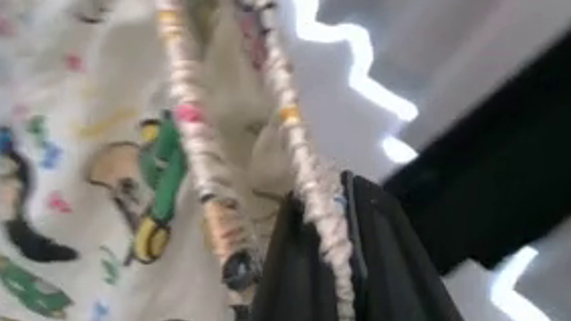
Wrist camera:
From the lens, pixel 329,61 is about 146.5 cm away.
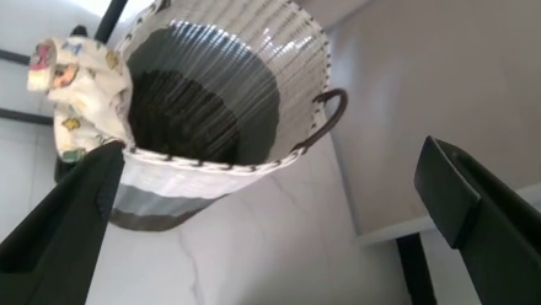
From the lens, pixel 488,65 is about 117.4 cm away.
